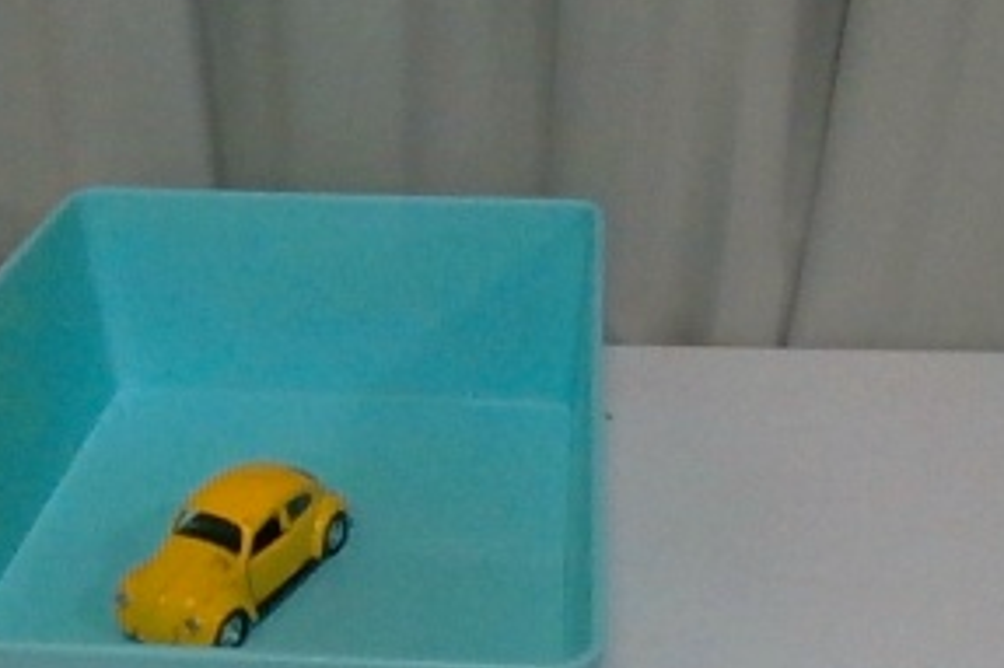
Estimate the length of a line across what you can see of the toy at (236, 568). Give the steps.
Physical size ≈ 4.7 cm
Opposite edges: (181, 511), (271, 604)
Size in pixels = √((271 − 181)² + (604 − 511)²) = 129 px
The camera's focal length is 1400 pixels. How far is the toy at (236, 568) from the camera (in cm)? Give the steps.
Distance = focal length × physical size ÷ size in pixels = 1400 × 4.7 ÷ 129 = 51.0 cm
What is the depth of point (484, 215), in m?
0.594
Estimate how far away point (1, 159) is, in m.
0.653
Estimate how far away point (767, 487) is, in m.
0.612
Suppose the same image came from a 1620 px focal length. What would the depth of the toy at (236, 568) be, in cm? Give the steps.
Distance = focal length × physical size ÷ size in pixels = 1620 × 4.7 ÷ 129 = 59.0 cm
